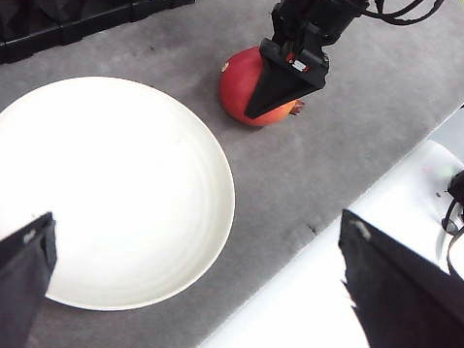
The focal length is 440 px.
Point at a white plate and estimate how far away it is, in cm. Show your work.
Location: (103, 152)
Endpoints: (6, 107), (201, 274)
Apparent size = sqrt((201 - 6)^2 + (274 - 107)^2) = 257 px
Physical size: about 20.3 cm
Depth = focal length * physical size / apparent size = 440 * 20.3 / 257 = 34.8 cm
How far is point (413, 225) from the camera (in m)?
0.45
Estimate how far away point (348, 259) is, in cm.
11.9
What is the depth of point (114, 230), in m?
0.34
